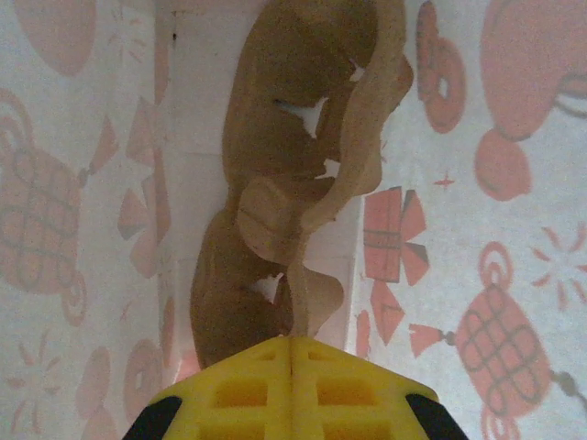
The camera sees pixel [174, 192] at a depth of 7.7 in.
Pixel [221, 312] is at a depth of 8.1 in.
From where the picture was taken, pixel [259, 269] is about 8.0 in away.
